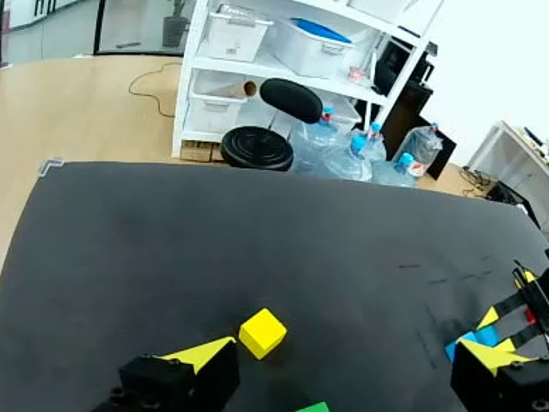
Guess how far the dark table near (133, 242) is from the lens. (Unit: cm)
31.2 cm
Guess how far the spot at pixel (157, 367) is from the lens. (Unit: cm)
7.0 cm
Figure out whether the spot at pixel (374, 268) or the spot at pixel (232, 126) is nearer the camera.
the spot at pixel (374, 268)
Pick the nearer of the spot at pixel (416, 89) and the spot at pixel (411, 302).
the spot at pixel (411, 302)
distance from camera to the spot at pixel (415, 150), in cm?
202.2 cm
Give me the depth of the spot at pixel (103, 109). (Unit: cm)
186.3 cm
